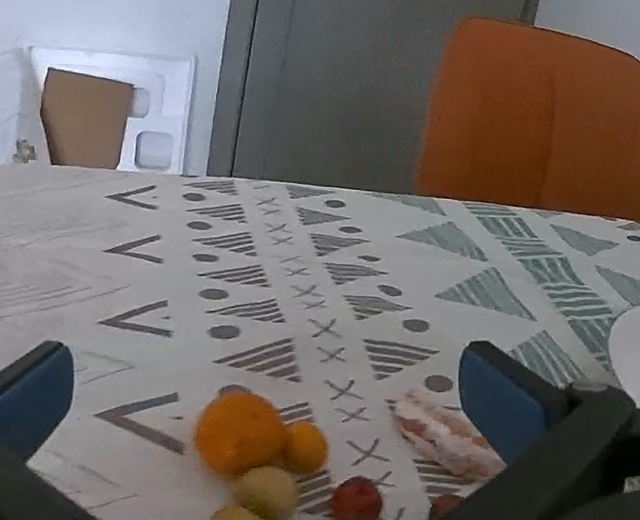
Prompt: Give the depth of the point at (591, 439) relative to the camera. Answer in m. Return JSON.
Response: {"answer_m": 0.083}

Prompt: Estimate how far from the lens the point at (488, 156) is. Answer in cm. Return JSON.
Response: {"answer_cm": 85.0}

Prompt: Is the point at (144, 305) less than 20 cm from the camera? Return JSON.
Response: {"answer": false}

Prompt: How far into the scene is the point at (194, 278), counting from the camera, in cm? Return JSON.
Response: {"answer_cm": 44.0}

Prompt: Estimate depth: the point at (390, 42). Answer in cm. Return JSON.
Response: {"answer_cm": 174.6}

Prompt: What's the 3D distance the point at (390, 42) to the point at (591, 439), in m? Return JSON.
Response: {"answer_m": 1.786}

